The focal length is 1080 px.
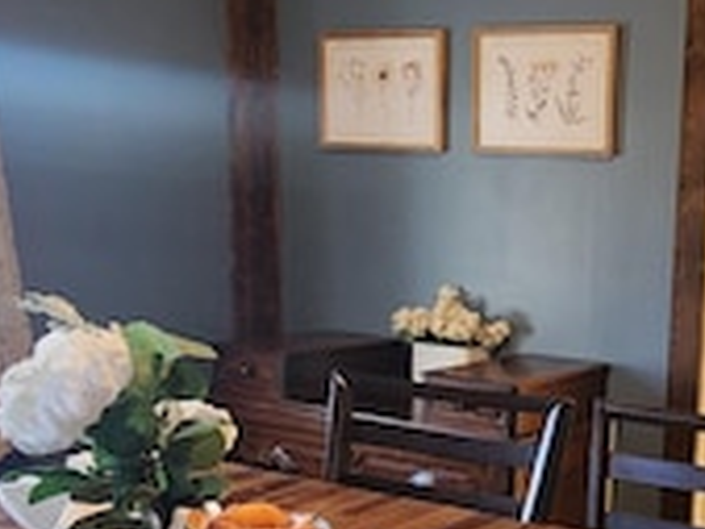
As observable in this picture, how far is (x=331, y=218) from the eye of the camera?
11.0 ft

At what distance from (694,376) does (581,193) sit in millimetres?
560

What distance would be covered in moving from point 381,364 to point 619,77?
1051 mm

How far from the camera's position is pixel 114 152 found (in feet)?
10.7

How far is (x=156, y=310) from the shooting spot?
3336mm

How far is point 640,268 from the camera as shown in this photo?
105 inches

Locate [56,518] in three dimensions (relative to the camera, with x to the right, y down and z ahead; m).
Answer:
(-0.33, 0.31, 1.39)

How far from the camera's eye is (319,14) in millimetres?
3329

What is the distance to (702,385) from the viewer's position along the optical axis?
2.56 m

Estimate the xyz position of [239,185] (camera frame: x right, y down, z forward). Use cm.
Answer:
(-29, -22, 350)

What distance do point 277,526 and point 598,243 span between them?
1.62 metres

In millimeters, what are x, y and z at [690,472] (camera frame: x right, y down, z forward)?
(544, 334, 1660)

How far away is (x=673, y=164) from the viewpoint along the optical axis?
2.59 metres

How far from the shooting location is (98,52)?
3.22 meters

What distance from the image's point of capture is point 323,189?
337cm
